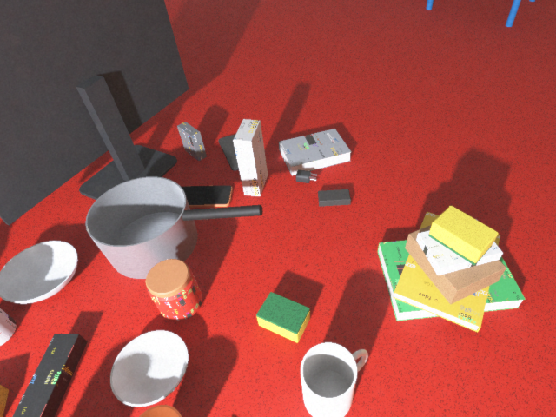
1. Measured from the camera, is the pot at pixel x=145, y=220 farther than the spot at x=434, y=283? Return a boolean.
True
2. How far back from the lens is the sponge at pixel x=462, y=234?
That's 63.7 centimeters.
3. How long would a straight line from the sponge at pixel x=462, y=234 to the phone at pixel x=208, y=195 be?
My estimate is 61.3 centimeters.
4. Depth estimate for the box at pixel x=251, y=156, please.
It's roughly 88.5 centimeters from the lens.
5. Tell me the distance from the camera to the phone at pixel x=208, y=195.
The phone at pixel x=208, y=195 sits about 98.4 centimeters away.
6. I need the depth offset of the spot at x=306, y=262 relative to the spot at x=420, y=240, please.
About 12.5 centimeters further away.
7. Which object has the greater depth, the spot at x=379, y=109 or the spot at x=8, y=23?
That would be the spot at x=379, y=109.
